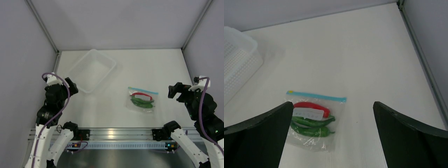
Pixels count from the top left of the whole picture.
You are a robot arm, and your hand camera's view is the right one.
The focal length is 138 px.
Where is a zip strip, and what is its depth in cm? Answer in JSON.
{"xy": [316, 96], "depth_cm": 49.9}
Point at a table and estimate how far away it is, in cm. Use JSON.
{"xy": [371, 52], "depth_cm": 54.1}
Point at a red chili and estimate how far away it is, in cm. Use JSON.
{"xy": [311, 105], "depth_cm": 45.7}
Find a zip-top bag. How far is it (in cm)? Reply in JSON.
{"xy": [315, 120], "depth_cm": 43.2}
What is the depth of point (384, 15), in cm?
61.6
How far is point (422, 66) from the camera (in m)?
0.48
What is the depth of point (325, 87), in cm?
50.8
